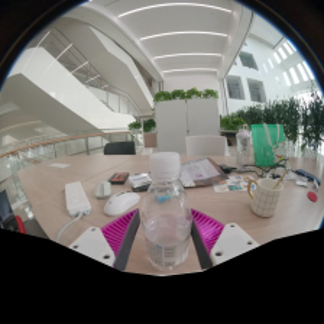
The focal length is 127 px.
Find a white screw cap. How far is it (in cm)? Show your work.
Pixel: (165, 165)
Opposite edges: (151, 167), (180, 165)
Span in the image = √((180 - 151)² + (167 - 165)²) = 29 px
Real span ≈ 2.8 cm
Distance from the camera = focal length · real span / span in the image = 127 · 2.8 / 29 = 12.3 cm
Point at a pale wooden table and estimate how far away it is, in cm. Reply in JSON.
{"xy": [58, 177], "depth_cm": 59.5}
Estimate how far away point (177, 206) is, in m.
0.115
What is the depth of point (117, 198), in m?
0.316
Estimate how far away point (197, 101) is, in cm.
259.3
